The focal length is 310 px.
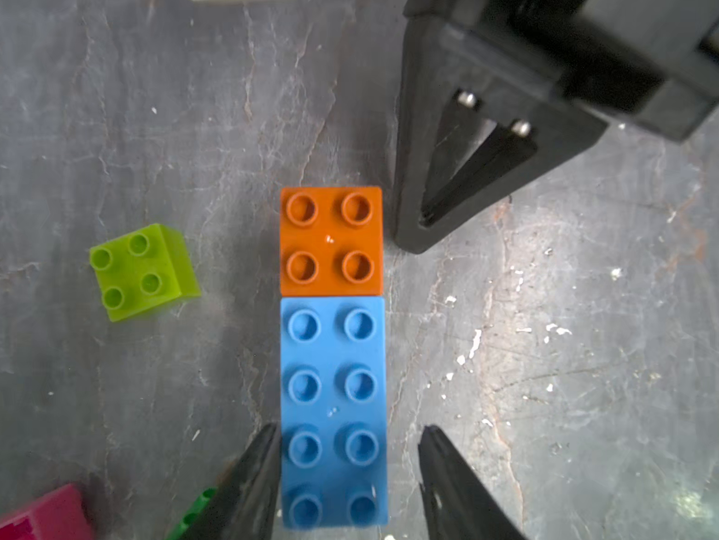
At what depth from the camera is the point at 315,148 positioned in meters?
0.153

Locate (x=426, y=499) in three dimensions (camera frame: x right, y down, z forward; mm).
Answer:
(20, 64, 93)

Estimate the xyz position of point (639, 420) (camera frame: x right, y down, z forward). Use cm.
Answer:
(13.5, 6.8, 15.2)

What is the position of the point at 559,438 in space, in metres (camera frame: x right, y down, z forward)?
(0.096, 0.075, 0.150)

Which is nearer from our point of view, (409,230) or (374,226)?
(374,226)

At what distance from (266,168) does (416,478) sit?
15.7 centimetres

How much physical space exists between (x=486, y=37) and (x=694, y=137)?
0.518 feet

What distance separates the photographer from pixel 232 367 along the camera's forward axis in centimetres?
14.7

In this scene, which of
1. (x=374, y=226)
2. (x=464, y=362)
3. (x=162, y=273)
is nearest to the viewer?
(x=374, y=226)

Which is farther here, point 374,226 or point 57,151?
point 57,151

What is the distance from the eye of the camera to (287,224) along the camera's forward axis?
0.309 ft

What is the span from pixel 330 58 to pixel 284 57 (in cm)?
2.3

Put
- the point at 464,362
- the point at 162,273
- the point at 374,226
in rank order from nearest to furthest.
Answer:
the point at 374,226
the point at 162,273
the point at 464,362

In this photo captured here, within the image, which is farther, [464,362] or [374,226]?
[464,362]

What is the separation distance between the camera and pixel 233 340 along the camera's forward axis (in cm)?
14.7

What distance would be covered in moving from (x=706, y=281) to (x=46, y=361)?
323 millimetres

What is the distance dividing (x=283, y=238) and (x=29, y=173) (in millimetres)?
152

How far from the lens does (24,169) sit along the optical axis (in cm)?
14.8

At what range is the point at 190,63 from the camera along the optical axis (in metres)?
0.153

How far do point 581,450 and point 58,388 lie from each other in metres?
0.251

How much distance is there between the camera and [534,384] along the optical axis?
15.1cm

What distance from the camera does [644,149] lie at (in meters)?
0.157

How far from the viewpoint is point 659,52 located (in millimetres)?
62
